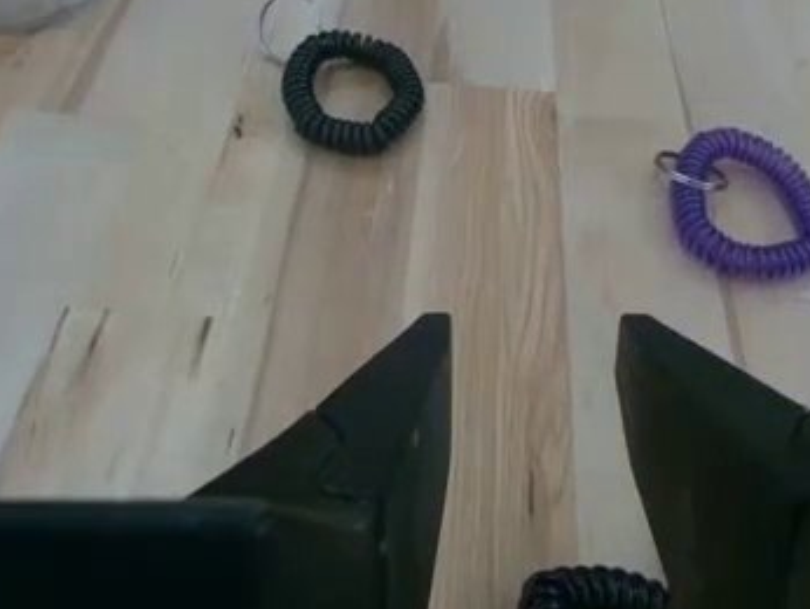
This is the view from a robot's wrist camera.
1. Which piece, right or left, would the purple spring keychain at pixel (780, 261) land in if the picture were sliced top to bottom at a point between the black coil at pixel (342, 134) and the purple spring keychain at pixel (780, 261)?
Right
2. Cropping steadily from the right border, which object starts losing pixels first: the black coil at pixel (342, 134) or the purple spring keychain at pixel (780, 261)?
The purple spring keychain
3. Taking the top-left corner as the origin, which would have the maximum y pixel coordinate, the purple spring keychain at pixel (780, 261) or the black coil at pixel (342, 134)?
The purple spring keychain
